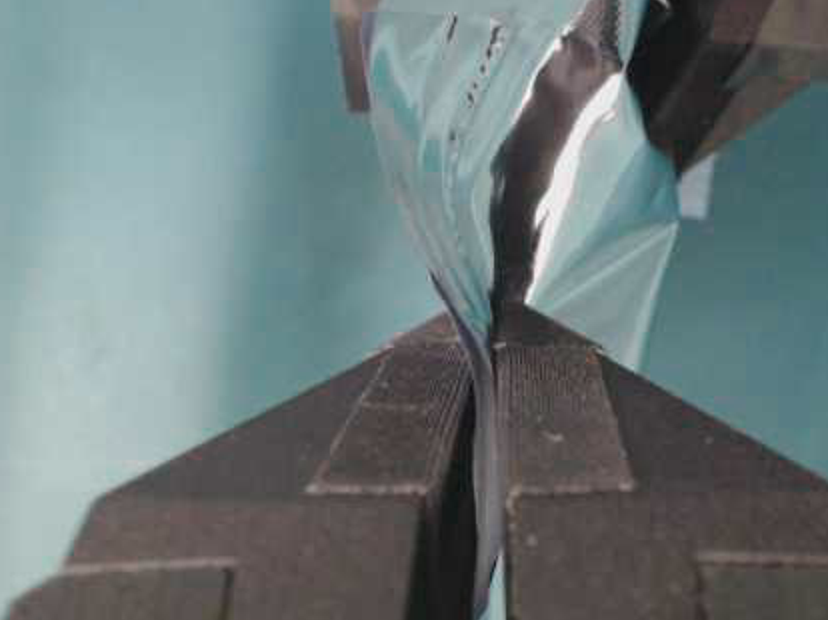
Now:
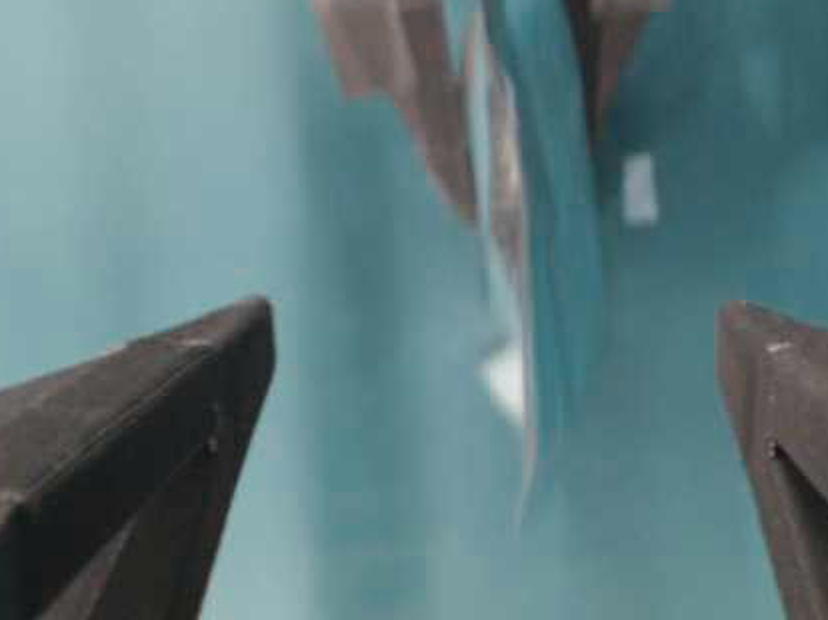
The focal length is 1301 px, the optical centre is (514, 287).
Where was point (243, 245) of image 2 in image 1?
[170, 146]
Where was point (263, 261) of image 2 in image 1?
[192, 171]
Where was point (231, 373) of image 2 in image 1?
on the gripper
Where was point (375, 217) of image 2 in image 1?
[346, 150]
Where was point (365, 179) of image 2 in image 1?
[343, 100]
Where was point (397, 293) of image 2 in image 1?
[354, 247]
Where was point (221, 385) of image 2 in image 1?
on the gripper
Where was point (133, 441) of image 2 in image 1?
on the gripper
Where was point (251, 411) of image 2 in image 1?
on the gripper
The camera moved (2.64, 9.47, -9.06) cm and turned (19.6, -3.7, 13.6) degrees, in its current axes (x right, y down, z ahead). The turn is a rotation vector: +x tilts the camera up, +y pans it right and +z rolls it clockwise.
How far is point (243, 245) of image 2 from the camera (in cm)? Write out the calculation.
Match in image 1: (170, 146)
Lens distortion: small
With the camera's turn undone = (170, 146) rotated by (-19.6, 3.7, -13.6) degrees = (279, 670)
Shift in y = 670 - 245 = 425 px
Pixels from centre = 670 - 287 = 383 px
Depth = (focal length · move down - pixels from centre · move ahead) / shift = (1301 · 9.47 - 383 · (-9.06)) / 425 = (12320.47 - (-3469.98)) / 425 = 15790.45 / 425 = 37.2 cm
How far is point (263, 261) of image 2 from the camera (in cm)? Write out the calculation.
Match in image 1: (192, 171)
Lens distortion: small
With the camera's turn undone = (192, 171) rotated by (-19.6, 3.7, -13.6) degrees = (305, 690)
Shift in y = 690 - 261 = 429 px
Pixels from centre = 690 - 287 = 403 px
Depth = (focal length · move down - pixels from centre · move ahead) / shift = (1301 · 9.47 - 403 · (-9.06)) / 429 = (12320.47 - (-3651.18)) / 429 = 15971.65 / 429 = 37.2 cm
